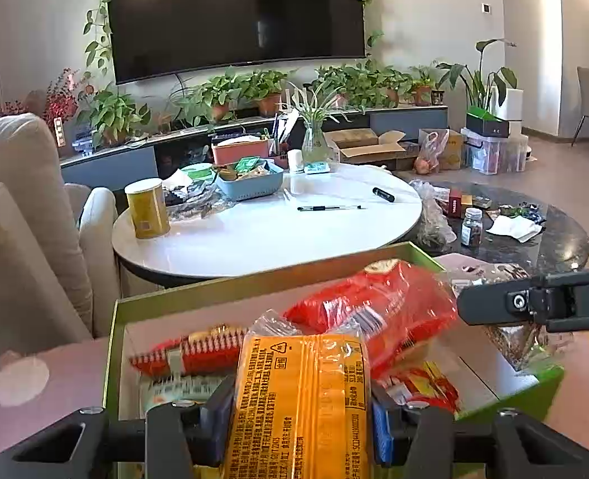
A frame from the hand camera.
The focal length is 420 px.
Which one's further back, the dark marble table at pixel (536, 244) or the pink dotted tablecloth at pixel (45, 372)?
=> dark marble table
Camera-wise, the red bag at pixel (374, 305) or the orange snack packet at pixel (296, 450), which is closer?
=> orange snack packet
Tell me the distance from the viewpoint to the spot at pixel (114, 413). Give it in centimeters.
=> 22.5
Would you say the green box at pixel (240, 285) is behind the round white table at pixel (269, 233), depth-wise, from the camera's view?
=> no
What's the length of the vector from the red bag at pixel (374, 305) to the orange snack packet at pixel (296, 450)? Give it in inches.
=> 6.8
